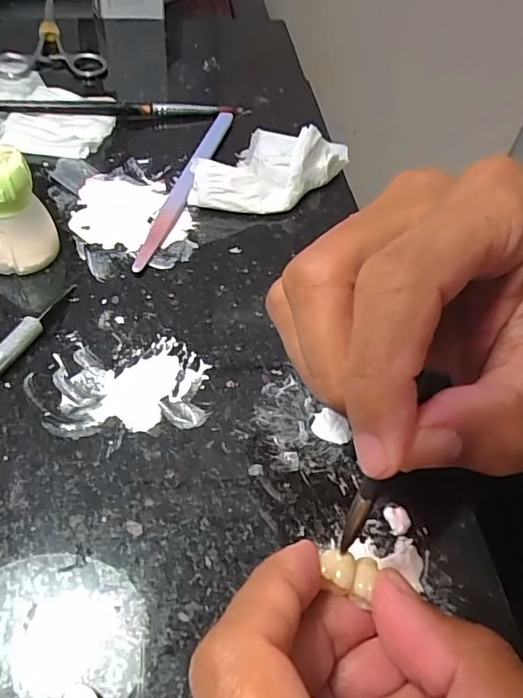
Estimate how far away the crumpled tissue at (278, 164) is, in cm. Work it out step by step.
Endpoints: (194, 175), (348, 163)
Physical span ≈ 7.6 cm
Span in pixels = √((348 - 194)² + (175 - 163)²) = 154 px
Focal length ≈ 520 px
Depth = focal length · physical span / span in pixels = 520 · 7.6 / 154 = 25.7 cm
